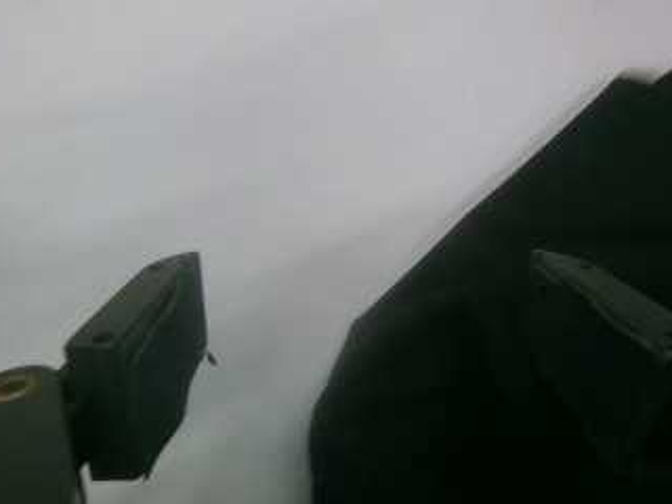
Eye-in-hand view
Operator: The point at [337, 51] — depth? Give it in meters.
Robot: Around 0.174 m.
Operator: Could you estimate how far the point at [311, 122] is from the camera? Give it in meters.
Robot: Approximately 0.159 m.
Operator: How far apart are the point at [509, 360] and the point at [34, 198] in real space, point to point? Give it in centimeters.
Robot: That's roughly 14.2 cm.
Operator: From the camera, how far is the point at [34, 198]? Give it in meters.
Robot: That's 0.132 m.
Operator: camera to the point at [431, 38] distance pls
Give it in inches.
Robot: Roughly 7.3 in from the viewpoint.
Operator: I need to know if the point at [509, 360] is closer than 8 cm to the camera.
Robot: No
